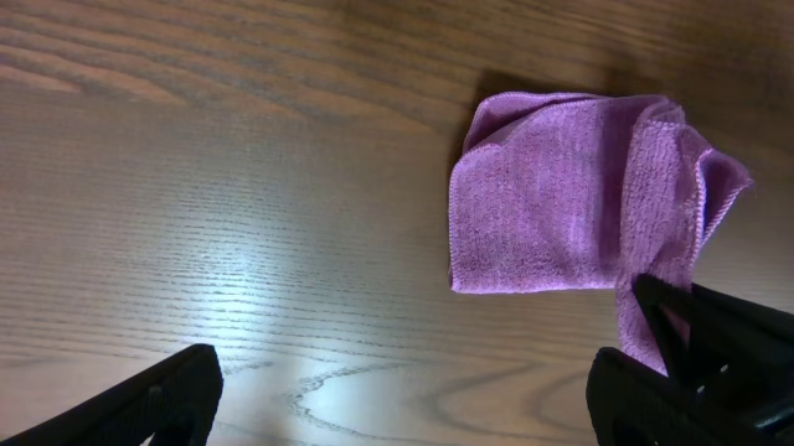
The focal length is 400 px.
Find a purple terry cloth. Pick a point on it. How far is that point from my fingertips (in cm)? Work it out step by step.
Where the fingertips would meet: at (396, 366), depth ≈ 9.5 cm
Purple terry cloth: at (593, 187), depth ≈ 29.0 cm
Ahead = object depth - fingertip depth = 29.0 - 9.5 = 19.5 cm
Right of the fingertips ≈ 14.0 cm
Down from the fingertips ≈ -6.0 cm
Distance = sqrt(ahead^2 + right^2 + down^2) = sqrt(19.5^2 + 14.0^2 + (-6.0)^2) = 24.7 cm
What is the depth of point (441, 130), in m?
0.281
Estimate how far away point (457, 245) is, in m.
0.291
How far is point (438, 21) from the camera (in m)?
0.262
